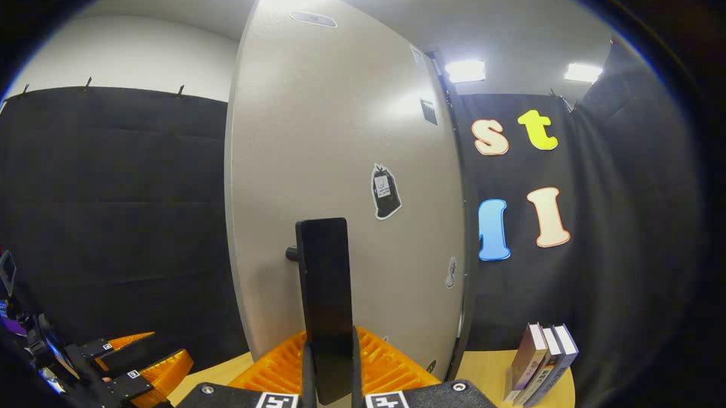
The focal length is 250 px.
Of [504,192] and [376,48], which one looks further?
[504,192]

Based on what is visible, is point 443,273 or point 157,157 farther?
point 157,157

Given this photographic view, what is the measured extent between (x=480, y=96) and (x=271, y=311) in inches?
55.89

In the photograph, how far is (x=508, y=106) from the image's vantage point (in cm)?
102.0

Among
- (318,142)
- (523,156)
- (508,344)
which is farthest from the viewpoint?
(523,156)

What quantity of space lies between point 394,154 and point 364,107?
0.053m

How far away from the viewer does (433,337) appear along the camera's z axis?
26.9 cm

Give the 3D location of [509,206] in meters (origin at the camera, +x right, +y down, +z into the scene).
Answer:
(0.633, 0.000, 0.907)

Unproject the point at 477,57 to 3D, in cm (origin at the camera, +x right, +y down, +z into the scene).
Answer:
(118.8, -165.7, 178.0)

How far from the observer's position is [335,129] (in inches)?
6.23

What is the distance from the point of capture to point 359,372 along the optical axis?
0.263ft

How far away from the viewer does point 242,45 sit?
10.5 cm

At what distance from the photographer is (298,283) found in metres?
0.124

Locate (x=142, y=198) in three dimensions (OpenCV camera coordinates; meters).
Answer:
(-0.764, -0.040, 0.589)

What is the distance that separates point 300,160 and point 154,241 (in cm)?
85.3

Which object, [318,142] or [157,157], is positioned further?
[157,157]

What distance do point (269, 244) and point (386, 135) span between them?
148mm

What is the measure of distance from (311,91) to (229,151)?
0.259 feet

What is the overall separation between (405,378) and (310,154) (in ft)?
0.461

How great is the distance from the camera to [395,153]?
0.699ft

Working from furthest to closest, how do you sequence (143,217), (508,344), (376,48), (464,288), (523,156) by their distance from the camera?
1. (523,156)
2. (508,344)
3. (143,217)
4. (464,288)
5. (376,48)

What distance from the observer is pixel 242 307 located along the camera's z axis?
0.095 metres

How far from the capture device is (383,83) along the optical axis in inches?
8.60
